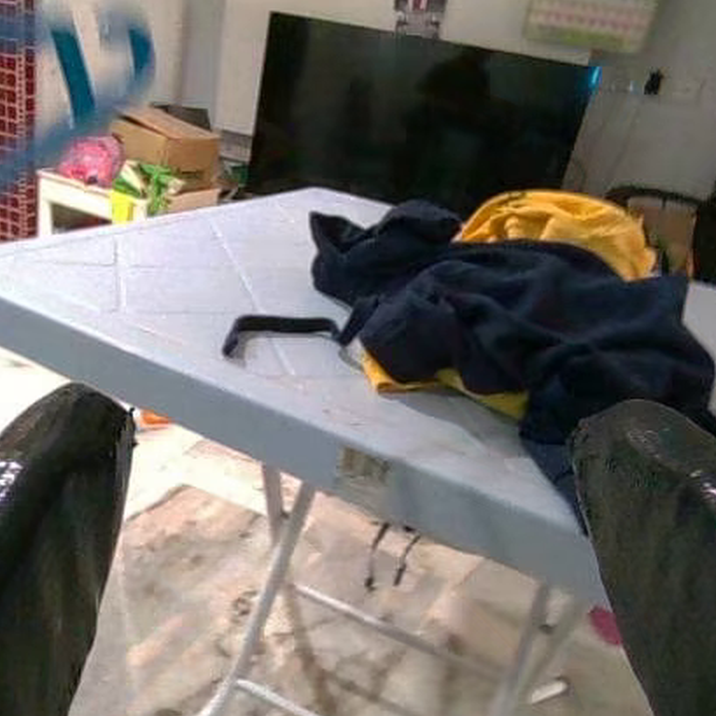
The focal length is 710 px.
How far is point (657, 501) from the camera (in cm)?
8.0
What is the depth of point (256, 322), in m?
0.508
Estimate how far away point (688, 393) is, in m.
0.397
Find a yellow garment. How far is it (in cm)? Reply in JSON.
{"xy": [559, 219], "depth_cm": 55.3}
